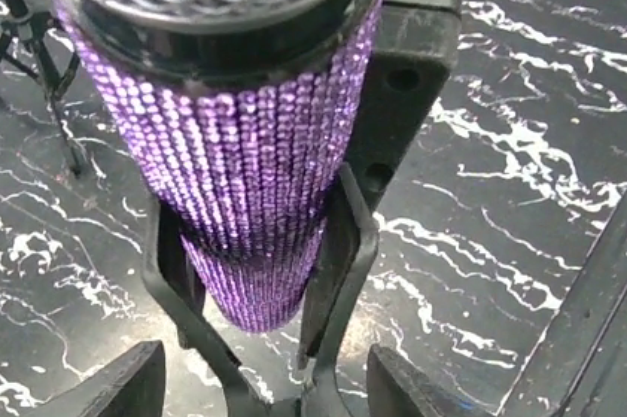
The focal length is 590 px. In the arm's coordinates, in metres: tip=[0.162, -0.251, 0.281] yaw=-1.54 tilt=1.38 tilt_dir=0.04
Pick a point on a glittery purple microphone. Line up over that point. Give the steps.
Glittery purple microphone: pixel (221, 36)
Going straight down, the gripper lands at: (264, 357)
Offset right in the image ~ 0.000 m
Offset up in the image ~ 0.000 m
Image right, in the arm's axes = (cos(yaw), sin(yaw)) = (cos(-1.54), sin(-1.54)) = (0.031, -1.000)
Image up, in the arm's axes = (-sin(yaw), cos(yaw)) = (1.000, 0.031)
Move = offset right * image right + offset up * image up = 0.000 * (0.031, -1.000) + 0.000 * (1.000, 0.031) = (0.000, 0.000) m
Goal = tip + move = (0.162, -0.251) + (0.000, 0.000) = (0.162, -0.251) m
Distance to move = sqrt(0.000**2 + 0.000**2) = 0.000 m
Lined up before moving (within 0.02 m)? 0.000 < 0.02, so yes
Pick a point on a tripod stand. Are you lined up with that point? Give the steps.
Tripod stand: pixel (26, 24)
Going straight down, the gripper lands at: (264, 357)
Offset right in the image ~ -0.207 m
Offset up in the image ~ 0.360 m
Image right, in the arm's axes = (cos(yaw), sin(yaw)) = (cos(-1.54), sin(-1.54)) = (0.031, -1.000)
Image up, in the arm's axes = (-sin(yaw), cos(yaw)) = (1.000, 0.031)
Move = offset right * image right + offset up * image up = -0.207 * (0.031, -1.000) + 0.360 * (1.000, 0.031) = (0.354, 0.218) m
Goal = tip + move = (0.162, -0.251) + (0.354, 0.218) = (0.516, -0.033) m
Distance to move = sqrt(0.354**2 + 0.218**2) = 0.416 m
Lined up (within 0.02 m)? 0.416 >= 0.02, so no
